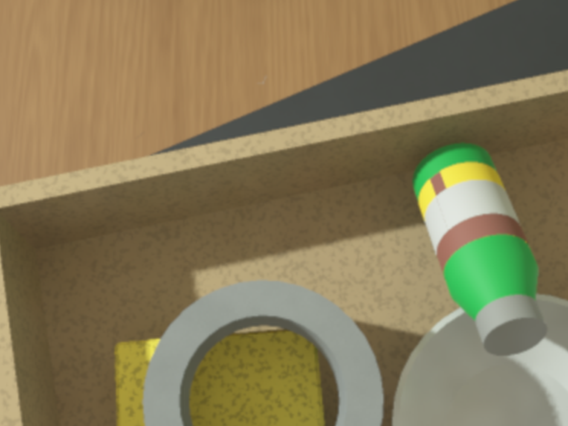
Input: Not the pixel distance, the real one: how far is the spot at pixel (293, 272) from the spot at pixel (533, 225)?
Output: I'd say 137 mm.
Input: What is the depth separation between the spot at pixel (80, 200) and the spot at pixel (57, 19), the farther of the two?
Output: 104 mm more distance.
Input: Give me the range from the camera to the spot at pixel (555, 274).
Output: It's about 499 mm away.
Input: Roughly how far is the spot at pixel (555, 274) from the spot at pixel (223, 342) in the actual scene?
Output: ~187 mm
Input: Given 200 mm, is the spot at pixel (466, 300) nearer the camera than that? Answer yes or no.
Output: No.
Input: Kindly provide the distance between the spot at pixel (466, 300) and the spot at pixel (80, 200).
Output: Just about 197 mm.
